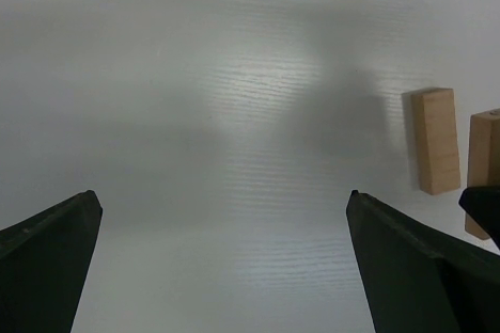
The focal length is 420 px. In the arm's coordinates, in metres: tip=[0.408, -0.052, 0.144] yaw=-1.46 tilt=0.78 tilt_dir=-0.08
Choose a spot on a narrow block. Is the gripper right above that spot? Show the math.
Narrow block: pixel (434, 105)
Spot straight below the gripper: (192, 155)
Gap right in the picture ≈ 0.170 m
Gap up in the picture ≈ 0.031 m
Picture right, in the arm's axes = (cos(yaw), sin(yaw)) = (cos(-1.46), sin(-1.46)) = (0.111, -0.994)
Picture up, in the arm's axes = (-sin(yaw), cos(yaw)) = (0.994, 0.111)
Move = gap right * picture right + gap up * picture up = 0.170 * (0.111, -0.994) + 0.031 * (0.994, 0.111) = (0.050, -0.166) m
Goal = tip + move = (0.408, -0.052) + (0.050, -0.166) = (0.458, -0.218) m
Distance to move = sqrt(0.050^2 + (-0.166)^2) = 0.173 m
Lined up (within 0.02 m)? 0.173 >= 0.02, so no
